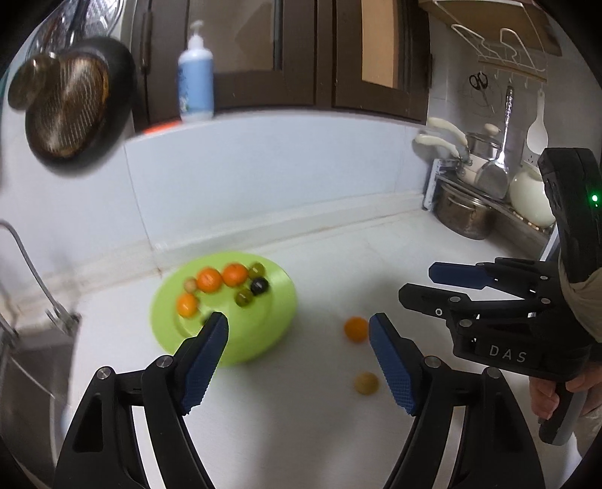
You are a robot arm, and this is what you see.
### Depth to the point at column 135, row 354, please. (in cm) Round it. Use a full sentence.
Relative to the camera, the point at column 135, row 354 sits at a depth of 24 centimetres.

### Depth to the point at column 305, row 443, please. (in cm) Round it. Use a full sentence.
Relative to the camera, the point at column 305, row 443 sits at a depth of 18 centimetres.

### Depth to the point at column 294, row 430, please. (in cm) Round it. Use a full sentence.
Relative to the camera, the point at column 294, row 430 sits at a depth of 19 centimetres.

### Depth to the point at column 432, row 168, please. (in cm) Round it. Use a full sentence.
Relative to the camera, the point at column 432, row 168 sits at a depth of 53 centimetres.

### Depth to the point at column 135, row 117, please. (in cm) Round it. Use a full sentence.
Relative to the camera, the point at column 135, row 117 sits at a depth of 28 centimetres.

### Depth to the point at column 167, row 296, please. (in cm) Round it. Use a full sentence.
Relative to the camera, the point at column 167, row 296 sits at a depth of 31 centimetres.

